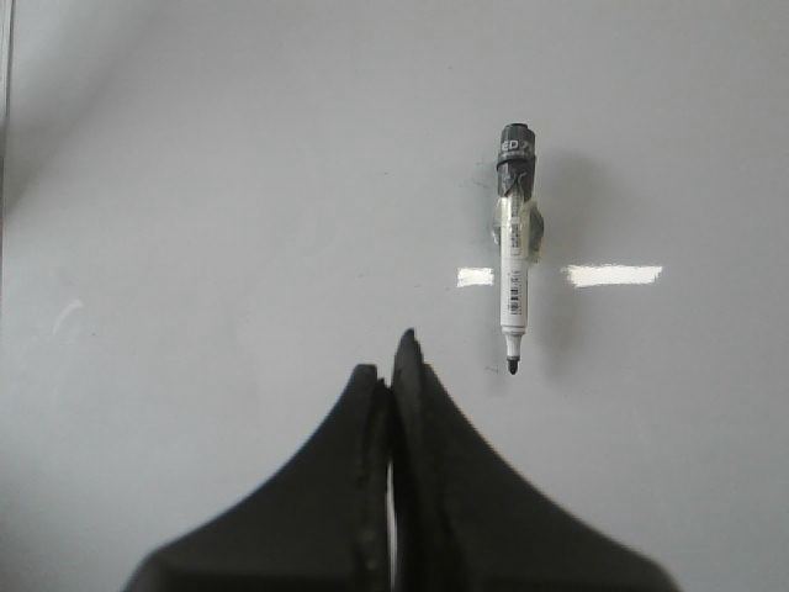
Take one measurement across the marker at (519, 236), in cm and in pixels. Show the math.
True span ≈ 12.9 cm
Edge pixels: (519, 123), (519, 364)
Span in the image = 364 - 123 = 241 px
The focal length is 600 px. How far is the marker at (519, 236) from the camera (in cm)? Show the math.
Distance from the camera = focal length · true span / span in the image = 600 · 12.9 / 241 = 32.1 cm
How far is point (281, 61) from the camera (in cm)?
37.3
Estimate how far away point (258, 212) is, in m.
0.36
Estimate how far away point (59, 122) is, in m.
0.37
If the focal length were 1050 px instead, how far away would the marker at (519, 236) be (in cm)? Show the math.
Distance from the camera = focal length · true span / span in the image = 1050 · 12.9 / 241 = 56.2 cm
